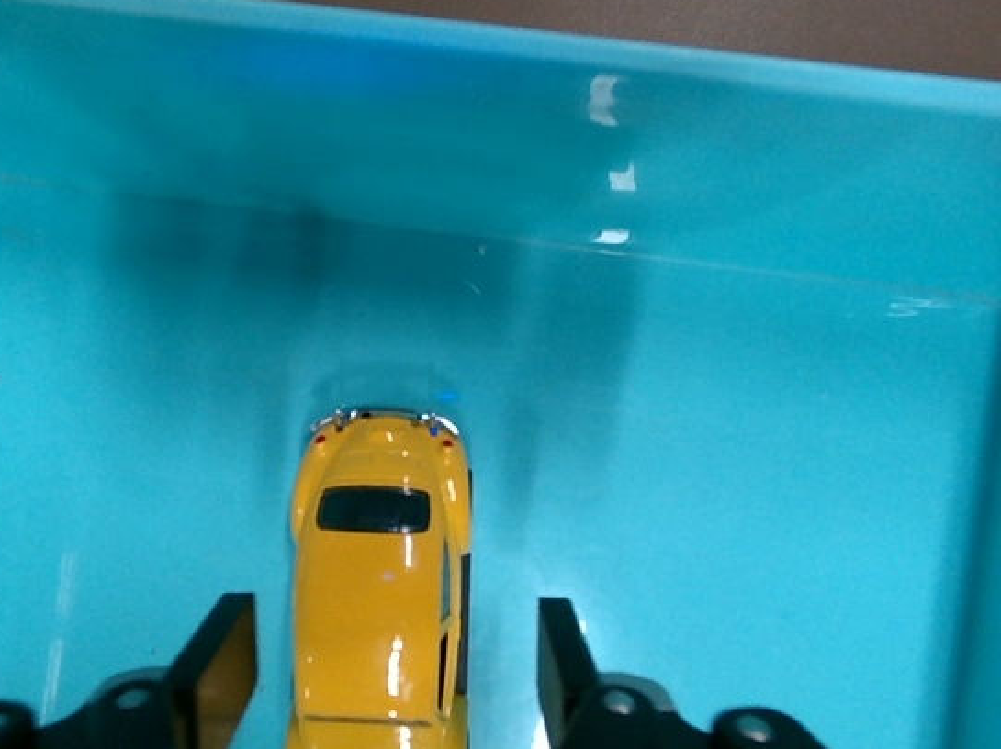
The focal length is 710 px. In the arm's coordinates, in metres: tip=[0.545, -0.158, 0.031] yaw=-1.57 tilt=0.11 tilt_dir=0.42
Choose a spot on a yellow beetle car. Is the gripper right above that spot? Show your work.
Yellow beetle car: pixel (379, 628)
Where the gripper would land: (400, 630)
Gap right in the image: about -0.004 m
Gap up in the image: about 0.002 m
Image right, in the arm's axes = (cos(yaw), sin(yaw)) = (cos(-1.57), sin(-1.57)) = (0.001, -1.000)
Image up, in the arm's axes = (-sin(yaw), cos(yaw)) = (1.000, 0.001)
Move = gap right * image right + gap up * image up = -0.004 * (0.001, -1.000) + 0.002 * (1.000, 0.001) = (0.002, 0.004) m
Target = tip + move = (0.545, -0.158) + (0.002, 0.004) = (0.547, -0.154) m
Length of the move = sqrt(0.002^2 + 0.004^2) = 0.004 m
Lined up (within 0.02 m)? 0.004 < 0.02, so yes
